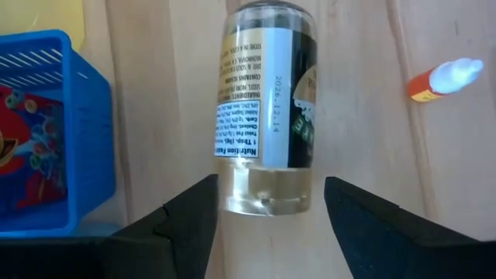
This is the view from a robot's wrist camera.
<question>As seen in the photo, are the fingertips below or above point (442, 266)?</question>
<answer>Above.</answer>
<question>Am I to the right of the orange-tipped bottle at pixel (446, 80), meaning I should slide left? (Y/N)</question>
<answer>N.</answer>
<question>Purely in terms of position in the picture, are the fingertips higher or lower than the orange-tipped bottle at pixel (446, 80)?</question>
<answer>Lower.</answer>
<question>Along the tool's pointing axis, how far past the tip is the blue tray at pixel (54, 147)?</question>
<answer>Around 0.068 m.</answer>
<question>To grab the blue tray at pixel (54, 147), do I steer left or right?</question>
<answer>Left.</answer>
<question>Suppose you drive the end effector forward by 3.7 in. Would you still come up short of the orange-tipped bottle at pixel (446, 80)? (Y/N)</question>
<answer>N.</answer>
